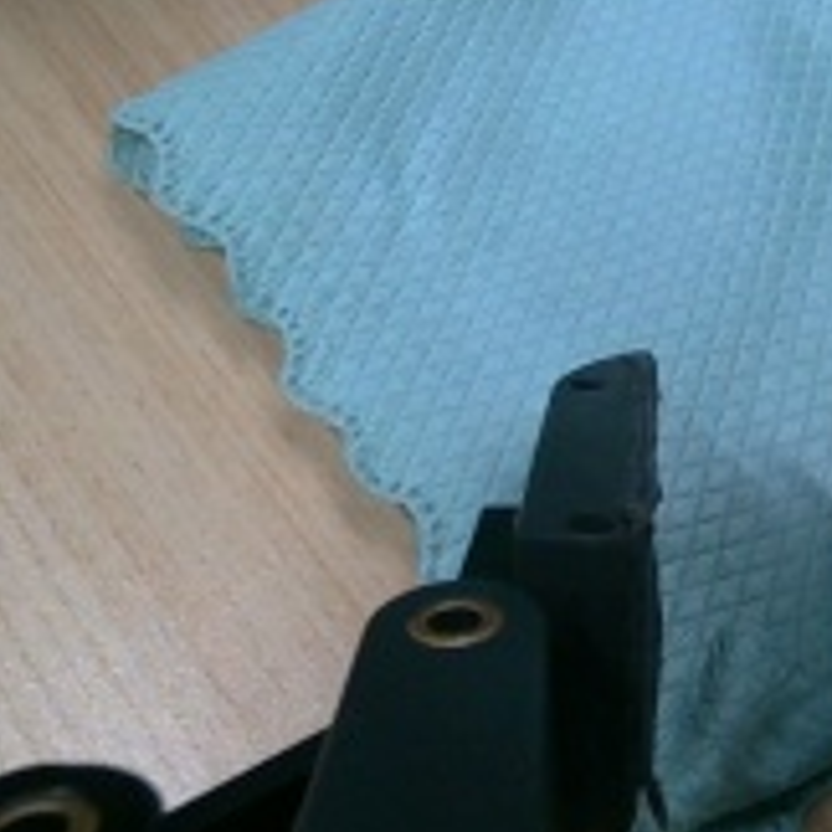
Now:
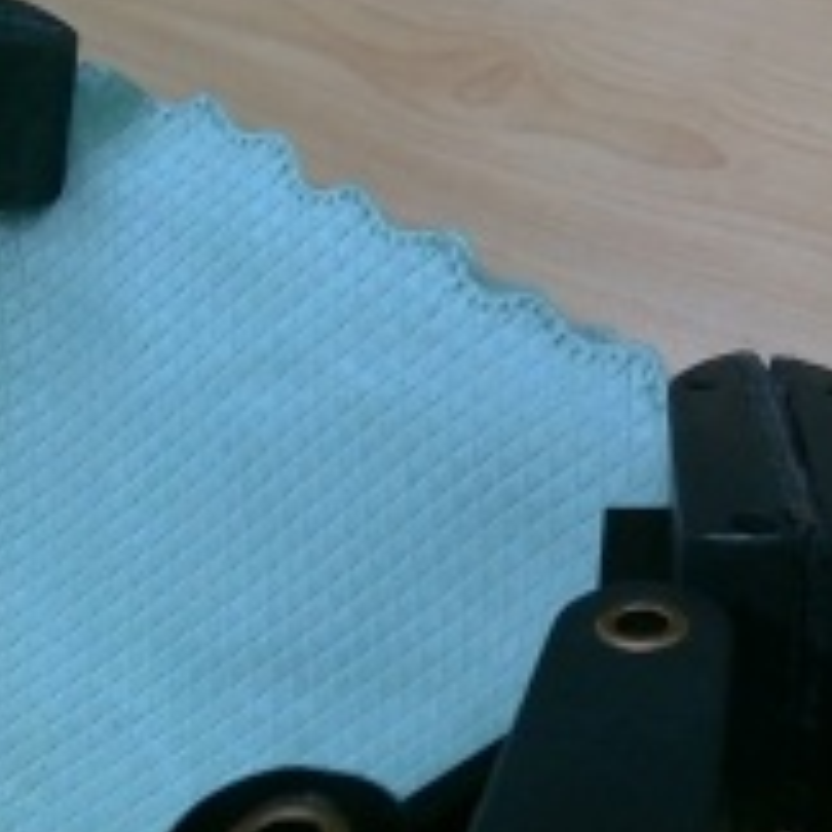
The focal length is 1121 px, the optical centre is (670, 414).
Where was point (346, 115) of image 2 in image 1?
out of view
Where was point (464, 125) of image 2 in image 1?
out of view
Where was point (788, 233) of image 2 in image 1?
out of view
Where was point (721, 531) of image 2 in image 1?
on the gripper
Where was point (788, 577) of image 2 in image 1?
on the gripper
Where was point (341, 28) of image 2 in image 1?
out of view
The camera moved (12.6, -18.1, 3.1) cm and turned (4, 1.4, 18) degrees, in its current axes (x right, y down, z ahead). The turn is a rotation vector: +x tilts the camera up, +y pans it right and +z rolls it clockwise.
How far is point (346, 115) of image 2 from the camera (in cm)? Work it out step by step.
In image 1: out of view, so can't triangulate
Estimated depth ≈ 24.1 cm
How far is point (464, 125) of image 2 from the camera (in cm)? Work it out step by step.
In image 1: out of view, so can't triangulate
Estimated depth ≈ 23.3 cm
